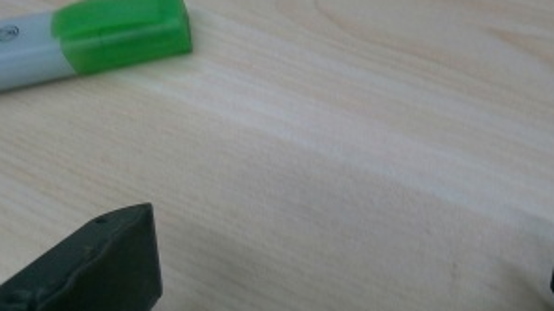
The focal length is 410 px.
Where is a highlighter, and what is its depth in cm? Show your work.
Position in the image: (45, 42)
Edges: (46, 14), (59, 76)
Span in the image = sqrt((59 - 46)^2 + (76 - 14)^2) = 63 px
True span: about 2.1 cm
Distance from the camera = focal length * true span / span in the image = 410 * 2.1 / 63 = 13.7 cm
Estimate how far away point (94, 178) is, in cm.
12.2
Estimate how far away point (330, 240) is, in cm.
10.9
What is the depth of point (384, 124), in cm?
12.6
